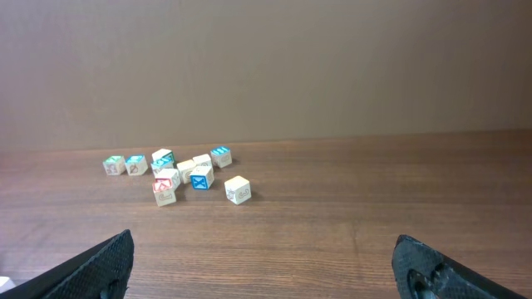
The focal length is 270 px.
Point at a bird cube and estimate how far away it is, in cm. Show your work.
Pixel: (202, 175)
Endpoints: (190, 178), (213, 178)
Span in the image = 213 - 190 = 23 px
Real span ≈ 3.8 cm
Depth = focal length × real span / span in the image = 270 × 3.8 / 23 = 44.6 cm
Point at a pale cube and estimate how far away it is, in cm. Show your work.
Pixel: (163, 187)
Endpoints: (161, 180), (167, 204)
Span in the image = √((167 - 161)² + (204 - 180)²) = 25 px
Real span ≈ 3.9 cm
Depth = focal length × real span / span in the image = 270 × 3.9 / 25 = 42.1 cm
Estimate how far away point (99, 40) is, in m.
0.569
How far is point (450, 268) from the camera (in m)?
0.068
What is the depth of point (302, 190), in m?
0.439
